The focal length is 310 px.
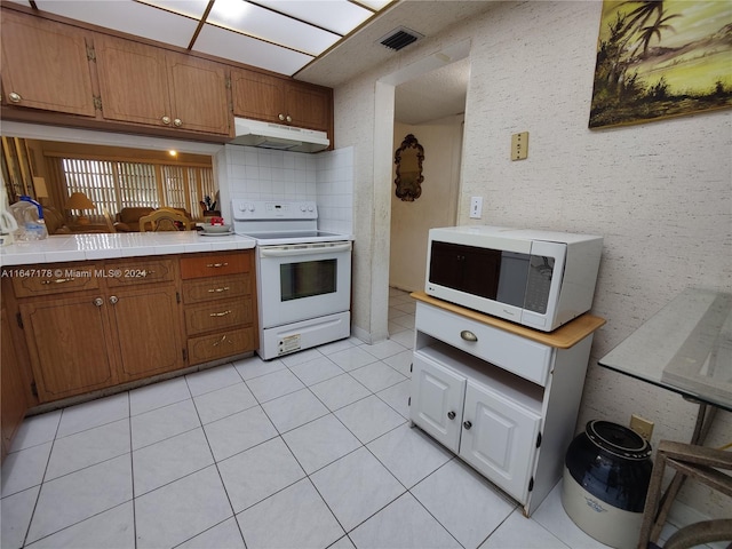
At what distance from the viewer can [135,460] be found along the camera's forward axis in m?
1.46

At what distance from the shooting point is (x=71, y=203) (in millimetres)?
4414

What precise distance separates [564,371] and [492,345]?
26 cm

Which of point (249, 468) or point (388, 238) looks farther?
point (388, 238)

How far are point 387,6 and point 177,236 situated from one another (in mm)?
2062

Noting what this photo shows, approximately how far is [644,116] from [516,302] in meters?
0.84

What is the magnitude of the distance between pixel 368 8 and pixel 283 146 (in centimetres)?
132

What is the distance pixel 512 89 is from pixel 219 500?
2280 millimetres

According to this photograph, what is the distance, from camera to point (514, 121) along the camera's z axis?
156 centimetres

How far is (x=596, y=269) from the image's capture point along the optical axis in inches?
51.1

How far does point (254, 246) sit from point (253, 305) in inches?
17.7

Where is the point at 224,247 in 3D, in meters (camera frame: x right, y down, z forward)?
(-0.95, -0.18, 2.10)

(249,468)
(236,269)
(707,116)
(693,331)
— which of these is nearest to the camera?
(693,331)

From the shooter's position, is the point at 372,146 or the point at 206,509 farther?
the point at 372,146

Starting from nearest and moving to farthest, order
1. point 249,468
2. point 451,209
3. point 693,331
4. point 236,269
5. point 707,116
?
point 693,331 < point 707,116 < point 249,468 < point 236,269 < point 451,209

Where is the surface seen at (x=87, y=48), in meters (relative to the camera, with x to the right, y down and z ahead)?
(-1.60, -1.30, 1.80)

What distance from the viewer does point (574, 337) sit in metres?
1.11

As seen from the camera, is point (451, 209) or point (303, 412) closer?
point (303, 412)

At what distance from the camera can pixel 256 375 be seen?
2.21 meters

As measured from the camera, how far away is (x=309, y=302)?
8.18 ft

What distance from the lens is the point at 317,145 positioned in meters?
2.70

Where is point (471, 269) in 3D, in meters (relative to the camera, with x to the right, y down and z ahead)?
(0.45, -0.02, 1.32)

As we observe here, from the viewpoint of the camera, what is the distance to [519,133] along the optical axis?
1.54 meters
